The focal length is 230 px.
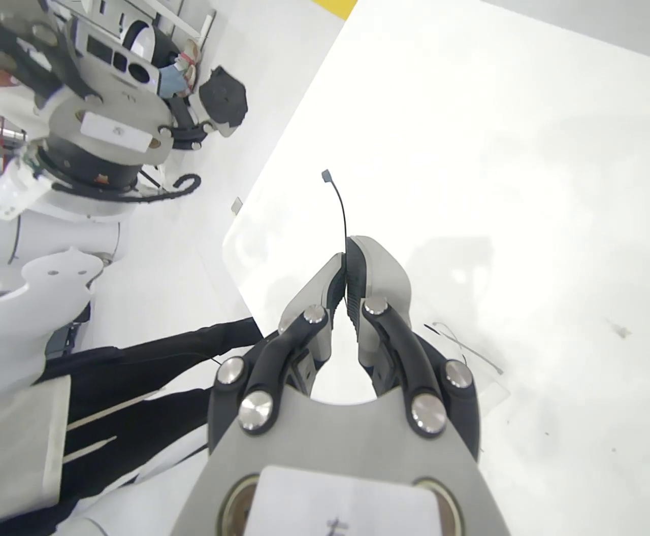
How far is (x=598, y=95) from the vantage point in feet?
0.679

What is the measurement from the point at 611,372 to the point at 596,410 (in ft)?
0.127

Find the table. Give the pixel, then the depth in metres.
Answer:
(457, 127), 0.271 metres

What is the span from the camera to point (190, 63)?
5.970ft

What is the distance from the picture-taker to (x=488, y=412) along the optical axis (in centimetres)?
24.8

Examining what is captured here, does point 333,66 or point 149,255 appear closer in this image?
point 333,66

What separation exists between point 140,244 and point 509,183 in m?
3.167

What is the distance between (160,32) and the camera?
1832 millimetres

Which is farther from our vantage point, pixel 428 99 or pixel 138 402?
pixel 138 402

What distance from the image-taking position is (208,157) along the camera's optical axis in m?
1.774

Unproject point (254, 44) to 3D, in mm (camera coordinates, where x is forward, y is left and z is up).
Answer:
(1514, 600, 1379)

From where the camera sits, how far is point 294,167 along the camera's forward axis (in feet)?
1.341

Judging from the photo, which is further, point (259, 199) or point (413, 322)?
point (259, 199)

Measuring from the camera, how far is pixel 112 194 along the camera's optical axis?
0.202m

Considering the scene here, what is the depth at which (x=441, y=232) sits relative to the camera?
27.8cm

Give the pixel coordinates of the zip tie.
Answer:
(342, 205)

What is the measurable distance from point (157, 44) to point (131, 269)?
84.42 inches

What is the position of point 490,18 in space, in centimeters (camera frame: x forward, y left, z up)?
(25.2, -16.3, 26.0)

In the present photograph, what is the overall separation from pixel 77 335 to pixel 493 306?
504.4cm
